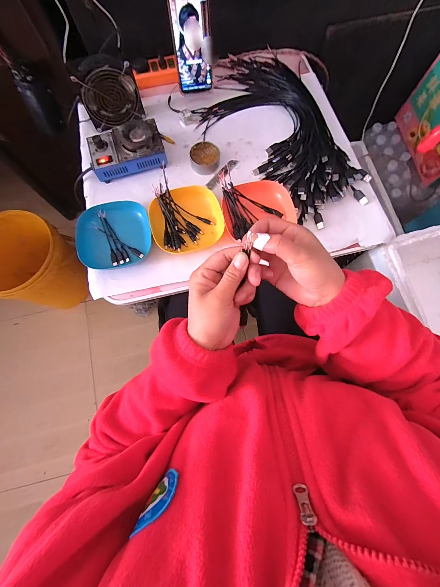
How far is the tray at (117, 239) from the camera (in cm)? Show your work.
Edges: (75, 235), (151, 235)
Actual span ≈ 15.2 cm
Span in pixels = 151 - 75 = 76 px
Focal length ≈ 240 px
Distance = focal length * actual span / span in pixels = 240 * 15.2 / 76 = 48.0 cm
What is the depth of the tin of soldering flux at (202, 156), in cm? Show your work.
Edges: (204, 141), (204, 175)
Actual span ≈ 7.5 cm
Span in pixels = 175 - 141 = 34 px
Distance = focal length * actual span / span in pixels = 240 * 7.5 / 34 = 52.9 cm
